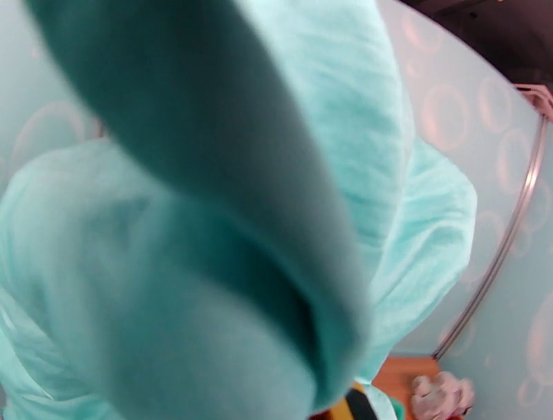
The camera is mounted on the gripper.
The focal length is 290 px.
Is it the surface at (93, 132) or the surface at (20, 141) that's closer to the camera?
surface at (20, 141)
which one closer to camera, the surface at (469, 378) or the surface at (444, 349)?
surface at (469, 378)
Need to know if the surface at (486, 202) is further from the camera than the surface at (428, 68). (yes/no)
yes
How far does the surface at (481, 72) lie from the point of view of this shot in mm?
540
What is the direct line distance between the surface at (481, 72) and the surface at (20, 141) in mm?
1065
